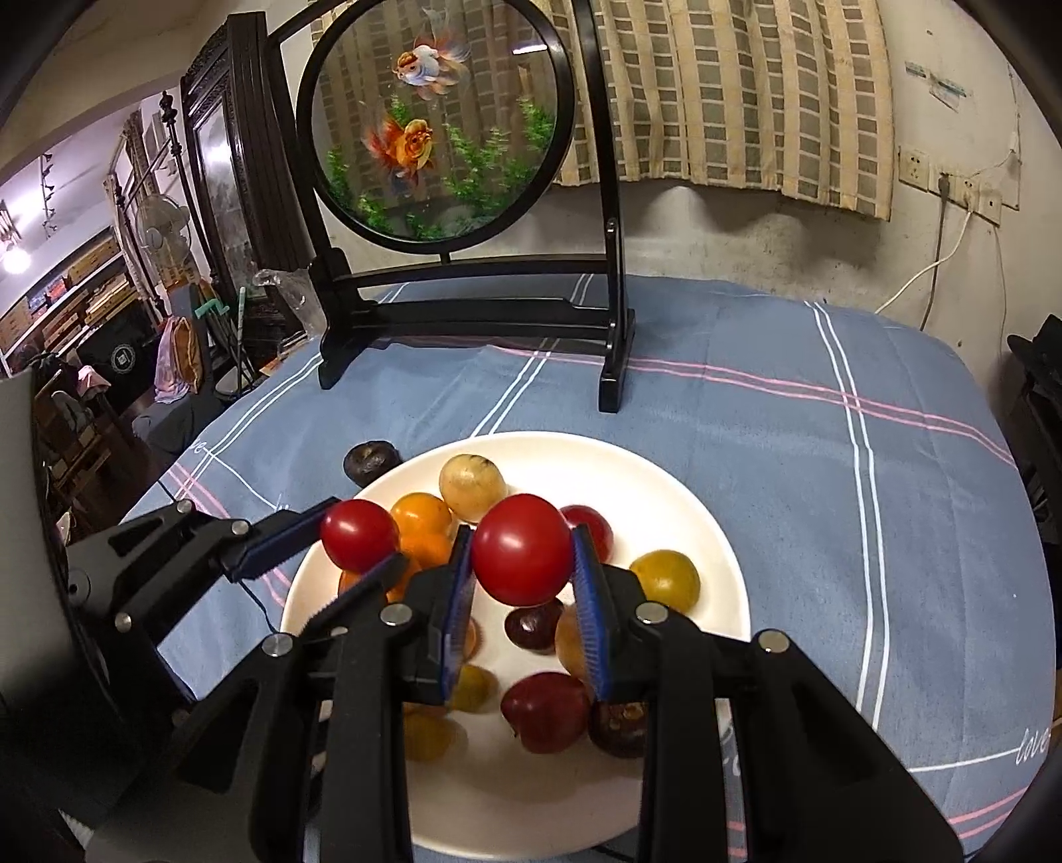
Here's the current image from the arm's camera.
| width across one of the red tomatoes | 1.1 inches |
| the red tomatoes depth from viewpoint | 4.0 inches |
